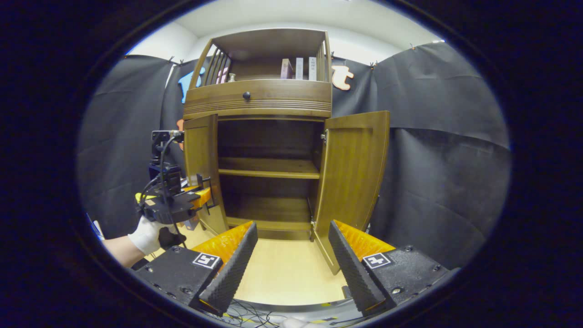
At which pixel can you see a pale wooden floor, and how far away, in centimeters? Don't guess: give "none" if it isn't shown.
(286, 273), 39 centimetres
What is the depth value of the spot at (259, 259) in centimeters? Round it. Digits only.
45
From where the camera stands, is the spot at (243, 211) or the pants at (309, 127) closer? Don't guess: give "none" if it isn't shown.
none
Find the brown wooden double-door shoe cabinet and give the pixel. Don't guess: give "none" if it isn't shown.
(268, 169)
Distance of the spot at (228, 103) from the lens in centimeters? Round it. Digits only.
41
